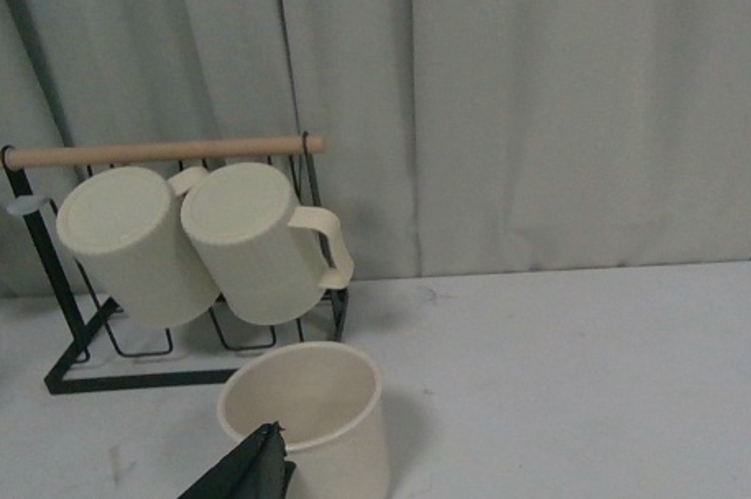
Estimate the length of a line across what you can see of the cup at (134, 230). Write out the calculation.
Physical size ≈ 11.8 cm
Opposite edges: (128, 166), (143, 324)
Size in the image = √((143 − 128)² + (324 − 166)²) = 159 px
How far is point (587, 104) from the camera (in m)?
0.542
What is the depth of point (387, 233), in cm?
61.6
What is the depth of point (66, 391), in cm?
51.5
